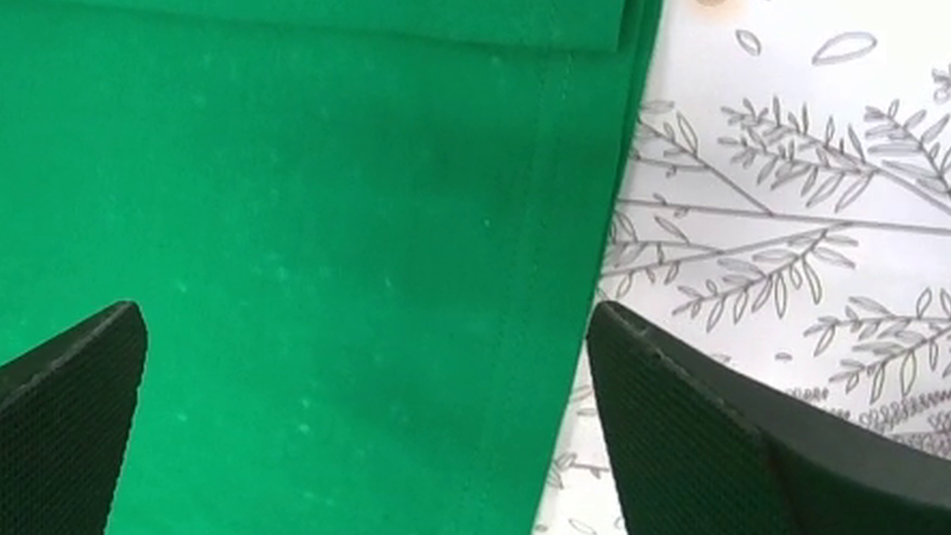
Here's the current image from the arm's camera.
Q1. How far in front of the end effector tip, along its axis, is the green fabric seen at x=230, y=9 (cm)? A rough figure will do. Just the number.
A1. 9

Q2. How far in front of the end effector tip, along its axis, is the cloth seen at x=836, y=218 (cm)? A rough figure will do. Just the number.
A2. 3

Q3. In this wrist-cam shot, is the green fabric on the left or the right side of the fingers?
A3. left

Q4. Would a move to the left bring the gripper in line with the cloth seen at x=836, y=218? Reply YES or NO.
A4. NO

